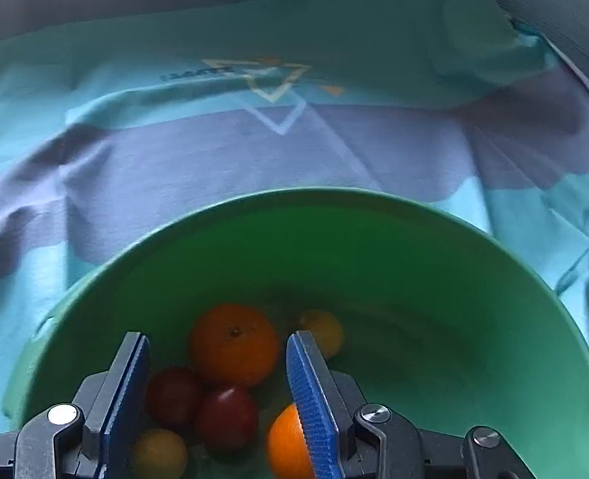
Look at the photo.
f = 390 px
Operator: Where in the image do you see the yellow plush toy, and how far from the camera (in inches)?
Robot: Not visible
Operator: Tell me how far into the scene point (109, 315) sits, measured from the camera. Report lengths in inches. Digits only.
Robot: 5.3
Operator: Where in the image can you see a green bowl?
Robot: (442, 250)
